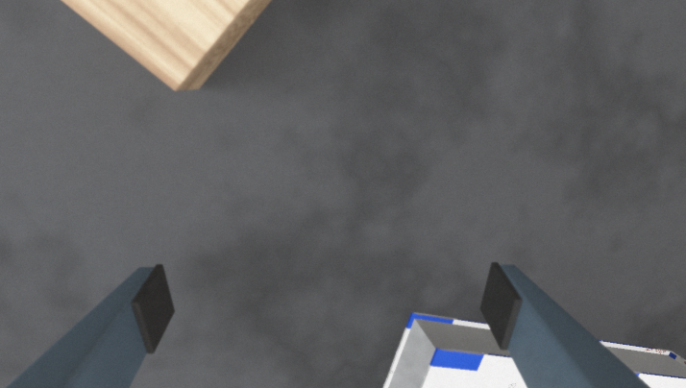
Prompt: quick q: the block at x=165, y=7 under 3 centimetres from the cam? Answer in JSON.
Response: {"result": false}

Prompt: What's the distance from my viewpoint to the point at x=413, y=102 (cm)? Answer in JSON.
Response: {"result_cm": 11.3}

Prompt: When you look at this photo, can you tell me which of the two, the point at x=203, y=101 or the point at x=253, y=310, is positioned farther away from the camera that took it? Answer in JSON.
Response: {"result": "point at x=253, y=310"}

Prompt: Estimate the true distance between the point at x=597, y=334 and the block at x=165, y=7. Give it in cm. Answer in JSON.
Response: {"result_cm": 19.7}

